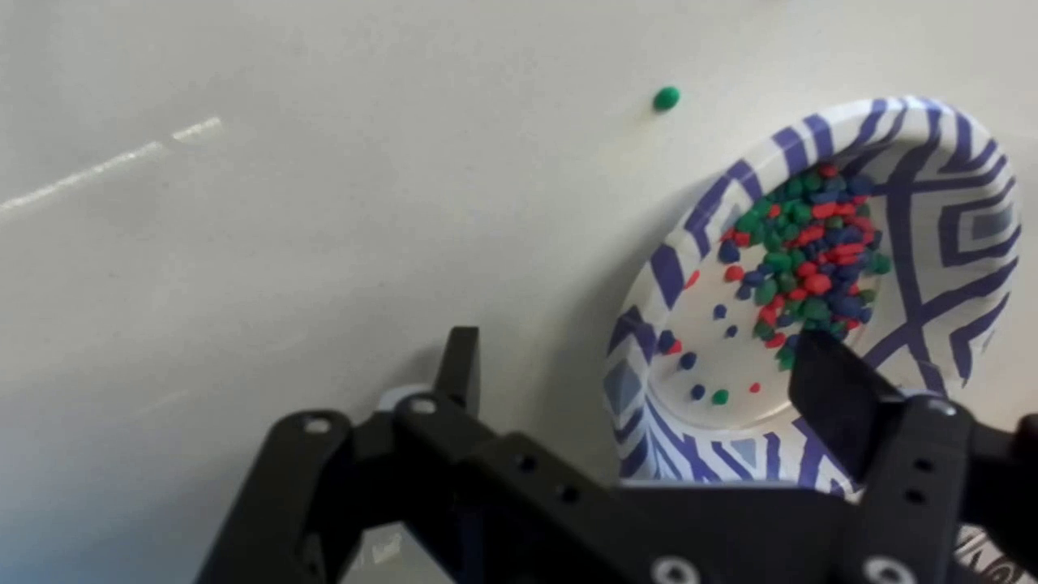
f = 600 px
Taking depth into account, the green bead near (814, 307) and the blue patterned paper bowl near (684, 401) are 0.057 m apart.
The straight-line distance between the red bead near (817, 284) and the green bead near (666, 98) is 0.088 m.
